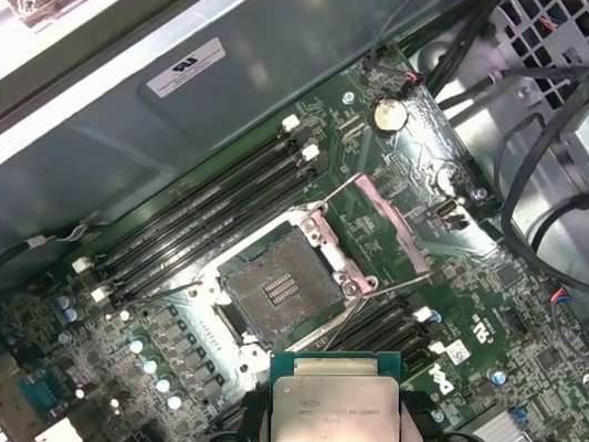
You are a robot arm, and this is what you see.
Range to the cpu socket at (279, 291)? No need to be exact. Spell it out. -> twenty-seven centimetres
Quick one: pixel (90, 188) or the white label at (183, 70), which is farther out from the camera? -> pixel (90, 188)
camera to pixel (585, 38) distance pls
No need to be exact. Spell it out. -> twenty-two centimetres
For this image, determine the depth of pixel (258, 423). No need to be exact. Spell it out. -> twelve centimetres
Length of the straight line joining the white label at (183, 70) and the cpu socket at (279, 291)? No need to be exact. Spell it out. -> fifteen centimetres
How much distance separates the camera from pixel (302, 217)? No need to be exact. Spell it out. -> twenty-seven centimetres
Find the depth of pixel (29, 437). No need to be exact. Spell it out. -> twenty-five centimetres
